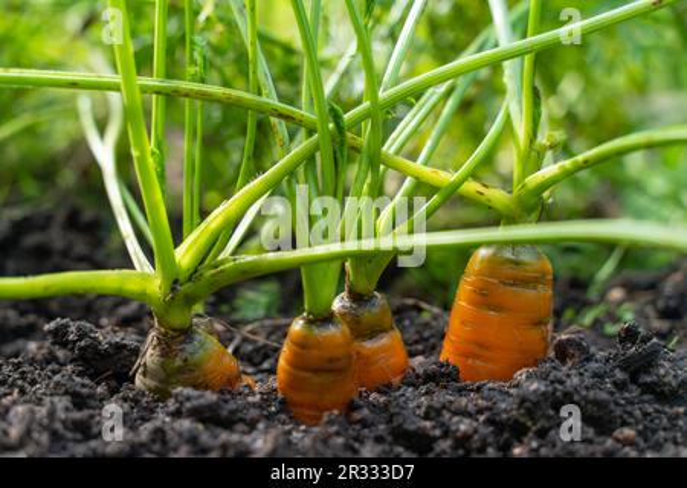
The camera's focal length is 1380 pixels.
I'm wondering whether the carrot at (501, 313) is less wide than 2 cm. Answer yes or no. no
